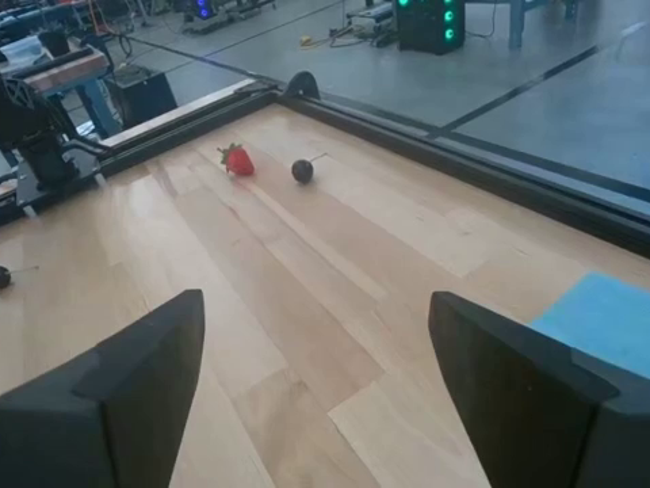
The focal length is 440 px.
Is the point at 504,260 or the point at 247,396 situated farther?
the point at 504,260

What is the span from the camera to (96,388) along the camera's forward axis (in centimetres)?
6.0

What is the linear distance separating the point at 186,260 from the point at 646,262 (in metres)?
0.366

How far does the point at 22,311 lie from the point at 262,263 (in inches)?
9.65

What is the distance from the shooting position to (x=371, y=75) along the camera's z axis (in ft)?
10.862

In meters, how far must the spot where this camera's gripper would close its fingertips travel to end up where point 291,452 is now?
0.173

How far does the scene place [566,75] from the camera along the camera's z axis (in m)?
2.632

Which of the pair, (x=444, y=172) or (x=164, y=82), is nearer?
(x=444, y=172)

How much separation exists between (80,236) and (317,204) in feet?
0.958

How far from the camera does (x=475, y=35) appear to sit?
11.468 ft

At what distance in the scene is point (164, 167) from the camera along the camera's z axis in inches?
24.47

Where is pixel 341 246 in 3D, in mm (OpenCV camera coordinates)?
(14, 2, 394)

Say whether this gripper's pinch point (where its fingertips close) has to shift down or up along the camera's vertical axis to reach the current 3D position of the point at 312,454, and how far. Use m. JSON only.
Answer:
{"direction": "down", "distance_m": 0.100}

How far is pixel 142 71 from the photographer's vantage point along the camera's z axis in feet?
7.878

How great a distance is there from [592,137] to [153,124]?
6.573 ft

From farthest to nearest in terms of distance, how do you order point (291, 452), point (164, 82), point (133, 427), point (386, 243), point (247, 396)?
point (164, 82)
point (386, 243)
point (247, 396)
point (291, 452)
point (133, 427)

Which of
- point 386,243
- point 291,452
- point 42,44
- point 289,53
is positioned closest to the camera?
point 291,452

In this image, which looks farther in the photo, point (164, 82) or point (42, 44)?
point (164, 82)

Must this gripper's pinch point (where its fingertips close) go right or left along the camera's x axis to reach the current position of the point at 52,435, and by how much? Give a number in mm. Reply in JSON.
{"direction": "left", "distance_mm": 30}

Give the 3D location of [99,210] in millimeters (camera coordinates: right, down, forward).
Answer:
(-294, -43, 548)

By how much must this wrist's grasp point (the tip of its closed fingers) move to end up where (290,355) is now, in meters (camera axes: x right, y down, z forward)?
(-0.024, 0.059, 0.196)

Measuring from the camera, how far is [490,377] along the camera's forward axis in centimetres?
8.5

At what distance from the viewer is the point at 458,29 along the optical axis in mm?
3294

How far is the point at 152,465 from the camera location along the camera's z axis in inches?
2.93

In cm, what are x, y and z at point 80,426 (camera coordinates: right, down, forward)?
(-3.0, 2.3, 5.2)

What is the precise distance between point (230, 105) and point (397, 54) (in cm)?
319.9

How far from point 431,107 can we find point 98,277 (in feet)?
8.309
